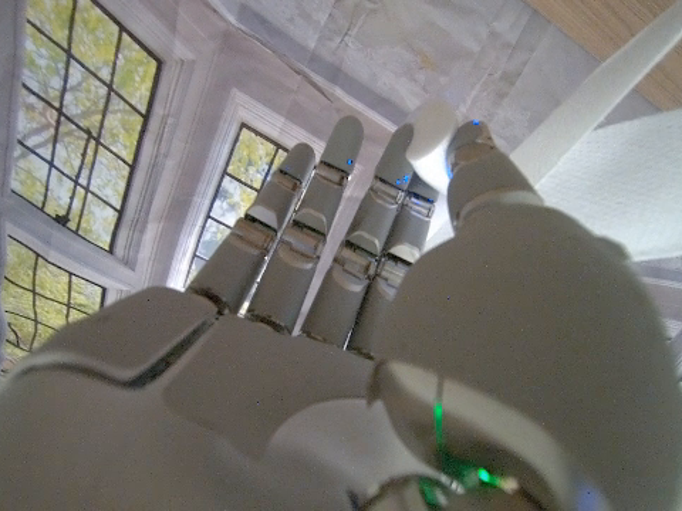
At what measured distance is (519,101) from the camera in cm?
46.3

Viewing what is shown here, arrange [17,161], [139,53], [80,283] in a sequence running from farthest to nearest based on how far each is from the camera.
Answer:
[80,283], [17,161], [139,53]

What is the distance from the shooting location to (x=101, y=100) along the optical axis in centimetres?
42.4

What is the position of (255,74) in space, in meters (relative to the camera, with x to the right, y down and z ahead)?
(-0.113, -0.219, 0.421)

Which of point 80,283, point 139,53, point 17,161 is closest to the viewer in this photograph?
point 139,53

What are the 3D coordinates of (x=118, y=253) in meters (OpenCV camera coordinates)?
(-0.354, -0.002, 0.495)

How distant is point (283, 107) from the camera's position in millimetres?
434

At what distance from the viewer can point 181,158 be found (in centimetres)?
44.9

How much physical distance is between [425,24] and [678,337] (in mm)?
749

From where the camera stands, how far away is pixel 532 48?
0.449 m

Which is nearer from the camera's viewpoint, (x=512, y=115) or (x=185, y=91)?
(x=185, y=91)

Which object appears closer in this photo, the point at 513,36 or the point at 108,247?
the point at 513,36

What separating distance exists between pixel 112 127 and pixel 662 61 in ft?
2.330

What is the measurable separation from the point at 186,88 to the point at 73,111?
0.163m

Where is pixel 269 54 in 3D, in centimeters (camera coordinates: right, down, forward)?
(-9.3, -23.9, 41.5)

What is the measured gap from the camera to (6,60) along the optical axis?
1.342 feet

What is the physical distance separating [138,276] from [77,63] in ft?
0.923

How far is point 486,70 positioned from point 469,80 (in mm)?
26

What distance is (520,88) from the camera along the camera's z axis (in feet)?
1.507

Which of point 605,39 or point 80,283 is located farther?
point 80,283

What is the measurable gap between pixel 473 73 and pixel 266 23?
0.927 feet

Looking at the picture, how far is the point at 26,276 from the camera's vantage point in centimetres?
51.7

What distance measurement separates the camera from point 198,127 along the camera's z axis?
0.437 metres
